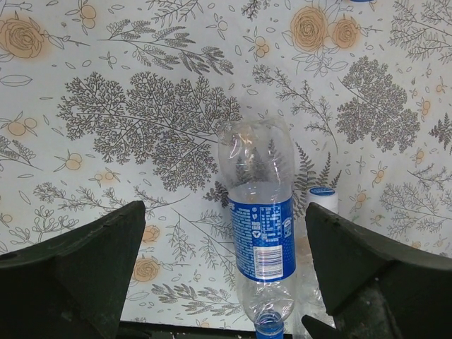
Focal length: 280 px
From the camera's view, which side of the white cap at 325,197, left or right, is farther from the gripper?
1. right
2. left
1
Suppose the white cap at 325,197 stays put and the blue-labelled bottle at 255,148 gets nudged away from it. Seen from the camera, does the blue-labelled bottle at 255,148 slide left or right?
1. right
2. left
2
